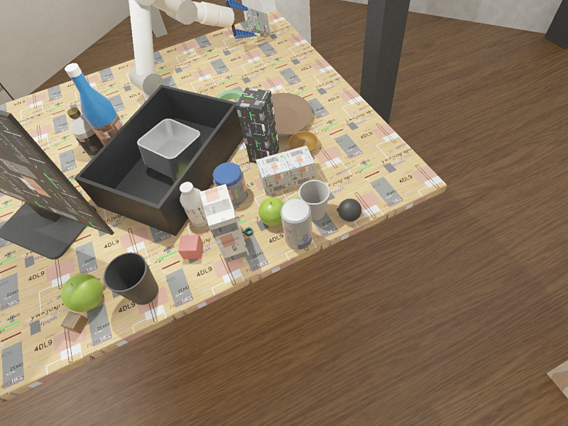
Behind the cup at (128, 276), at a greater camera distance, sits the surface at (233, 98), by 15.0in.
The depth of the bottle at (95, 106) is 38.0in.
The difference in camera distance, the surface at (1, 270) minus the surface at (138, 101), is -13.0in.
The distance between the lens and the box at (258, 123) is 37.3in.
